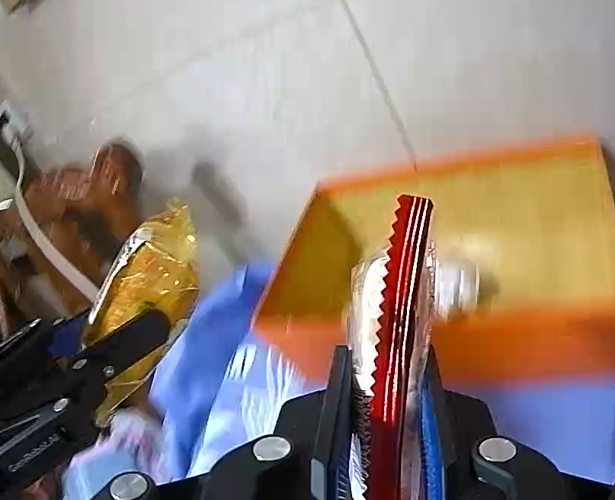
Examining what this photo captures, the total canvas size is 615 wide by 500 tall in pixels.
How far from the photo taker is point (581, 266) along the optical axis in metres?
0.434

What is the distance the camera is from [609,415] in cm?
31.5

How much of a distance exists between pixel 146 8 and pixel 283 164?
266 millimetres

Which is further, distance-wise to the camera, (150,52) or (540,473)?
(150,52)

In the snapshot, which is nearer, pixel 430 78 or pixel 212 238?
pixel 430 78

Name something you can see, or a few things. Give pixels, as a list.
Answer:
- red-edged clear cracker packet (395, 331)

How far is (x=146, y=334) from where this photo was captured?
21.0cm

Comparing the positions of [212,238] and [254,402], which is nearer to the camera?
[254,402]

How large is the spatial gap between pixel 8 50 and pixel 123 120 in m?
0.279

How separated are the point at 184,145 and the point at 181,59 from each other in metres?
0.135

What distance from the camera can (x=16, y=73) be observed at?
0.649m

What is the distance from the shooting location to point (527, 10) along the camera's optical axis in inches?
13.67

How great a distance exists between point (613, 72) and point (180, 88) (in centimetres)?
49.4

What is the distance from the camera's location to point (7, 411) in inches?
6.04

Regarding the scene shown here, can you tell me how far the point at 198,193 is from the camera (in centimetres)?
68.8

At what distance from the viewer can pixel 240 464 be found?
2.97 inches

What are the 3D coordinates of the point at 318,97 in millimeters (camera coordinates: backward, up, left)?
(-500, 168, -10)

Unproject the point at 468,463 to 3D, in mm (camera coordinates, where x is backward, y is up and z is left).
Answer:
(-73, -38, -27)
